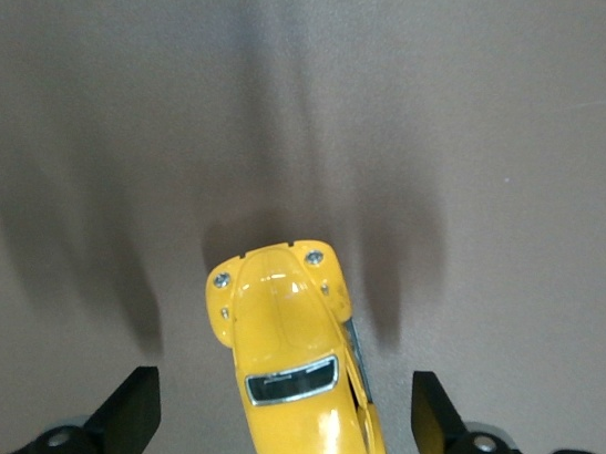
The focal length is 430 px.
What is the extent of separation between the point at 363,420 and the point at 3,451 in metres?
0.149

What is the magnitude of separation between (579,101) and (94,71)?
0.169m

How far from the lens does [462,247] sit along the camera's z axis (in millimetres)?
162

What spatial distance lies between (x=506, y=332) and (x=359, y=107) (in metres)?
0.107

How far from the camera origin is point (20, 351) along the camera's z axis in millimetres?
168

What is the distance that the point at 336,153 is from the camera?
0.153m

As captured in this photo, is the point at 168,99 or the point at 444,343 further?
the point at 444,343

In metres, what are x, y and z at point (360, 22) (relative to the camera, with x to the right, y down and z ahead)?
(0.019, -0.068, 0.143)

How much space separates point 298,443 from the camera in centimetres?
13.4

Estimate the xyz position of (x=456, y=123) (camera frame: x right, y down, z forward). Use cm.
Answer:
(5.5, -3.7, 15.1)

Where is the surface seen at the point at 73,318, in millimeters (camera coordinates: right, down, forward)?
(-88, 35, 165)

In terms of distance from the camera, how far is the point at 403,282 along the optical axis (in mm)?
164

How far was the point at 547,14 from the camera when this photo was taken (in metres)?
0.144

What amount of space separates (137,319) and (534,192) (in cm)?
15.8

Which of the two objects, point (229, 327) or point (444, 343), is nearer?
point (229, 327)

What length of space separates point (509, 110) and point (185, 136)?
115mm

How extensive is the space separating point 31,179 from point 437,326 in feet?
0.526

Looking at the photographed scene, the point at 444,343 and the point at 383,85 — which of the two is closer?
the point at 383,85

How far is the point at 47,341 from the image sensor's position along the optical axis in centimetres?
16.7

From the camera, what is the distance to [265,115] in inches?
5.89

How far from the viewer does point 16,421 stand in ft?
0.573
